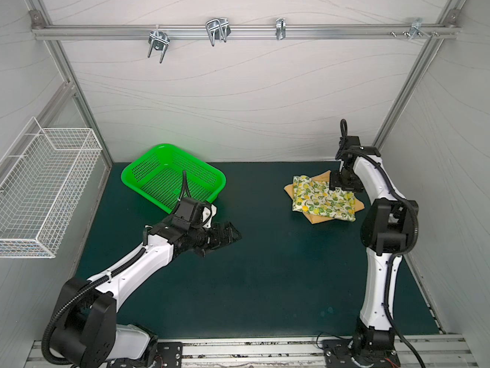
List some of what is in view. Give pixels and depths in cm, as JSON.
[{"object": "aluminium top crossbar", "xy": [400, 29], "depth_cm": 81.8}, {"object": "metal bolt bracket", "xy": [417, 28], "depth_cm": 78.5}, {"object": "left rear frame post", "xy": [60, 58], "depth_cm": 87.5}]
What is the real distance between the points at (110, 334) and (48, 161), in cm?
58.6
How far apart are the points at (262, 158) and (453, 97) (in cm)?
69.2
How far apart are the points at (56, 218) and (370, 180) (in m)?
0.76
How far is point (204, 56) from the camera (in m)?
0.91
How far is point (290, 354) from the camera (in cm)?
76.9
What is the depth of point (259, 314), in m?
0.84
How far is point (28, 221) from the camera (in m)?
0.67
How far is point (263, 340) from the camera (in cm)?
78.5
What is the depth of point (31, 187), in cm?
73.0
